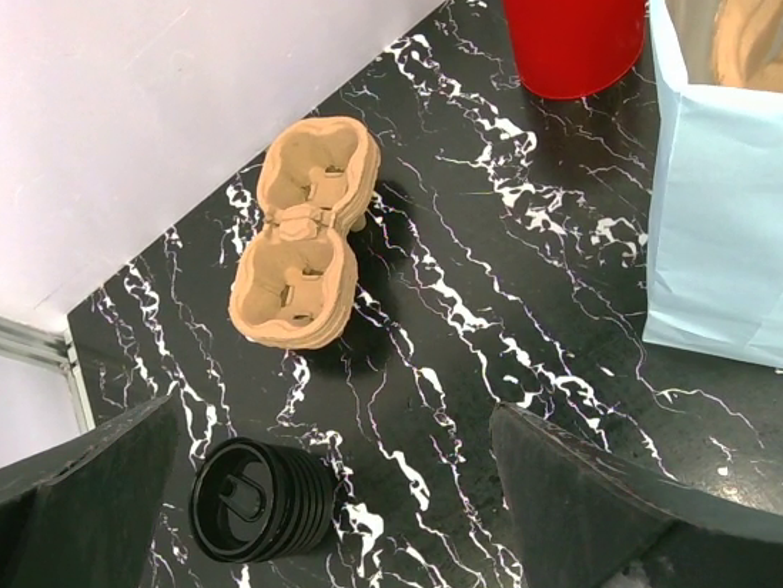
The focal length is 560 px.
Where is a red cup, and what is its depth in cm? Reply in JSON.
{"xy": [576, 44], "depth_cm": 43.2}
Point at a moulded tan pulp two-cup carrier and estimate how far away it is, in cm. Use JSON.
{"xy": [291, 296], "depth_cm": 51.4}
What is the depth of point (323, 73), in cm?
58.7
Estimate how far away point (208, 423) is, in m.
0.551
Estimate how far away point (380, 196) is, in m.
0.541
